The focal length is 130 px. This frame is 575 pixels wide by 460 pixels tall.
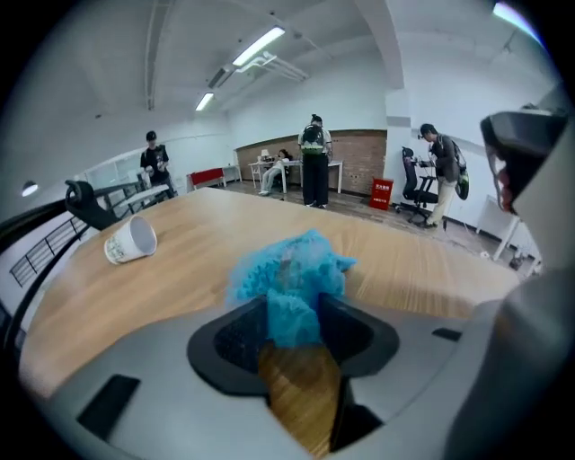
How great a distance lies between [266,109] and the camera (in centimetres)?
315.3

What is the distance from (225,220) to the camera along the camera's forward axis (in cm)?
28.6

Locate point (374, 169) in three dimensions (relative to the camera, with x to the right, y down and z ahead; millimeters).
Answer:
(1716, -1149, 2362)

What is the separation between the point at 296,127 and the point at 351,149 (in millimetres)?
1514

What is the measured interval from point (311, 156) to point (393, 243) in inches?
82.22

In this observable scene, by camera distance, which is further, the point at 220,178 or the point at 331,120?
the point at 220,178

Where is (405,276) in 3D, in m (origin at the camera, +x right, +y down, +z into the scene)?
(0.138, 0.060, 0.126)

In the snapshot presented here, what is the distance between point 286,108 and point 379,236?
402.5 cm

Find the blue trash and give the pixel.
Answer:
[293,282]

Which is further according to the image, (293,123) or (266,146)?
(266,146)

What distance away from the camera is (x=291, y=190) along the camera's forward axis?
11.097ft

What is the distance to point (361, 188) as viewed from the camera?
8.856 feet

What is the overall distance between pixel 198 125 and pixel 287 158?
3.85m

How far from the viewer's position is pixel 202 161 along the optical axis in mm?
4332

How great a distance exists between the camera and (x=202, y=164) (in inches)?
172.43

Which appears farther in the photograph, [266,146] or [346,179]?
[266,146]

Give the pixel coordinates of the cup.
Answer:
[129,241]

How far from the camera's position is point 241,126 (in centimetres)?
407.4

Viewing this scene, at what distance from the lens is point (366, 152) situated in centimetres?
231.7
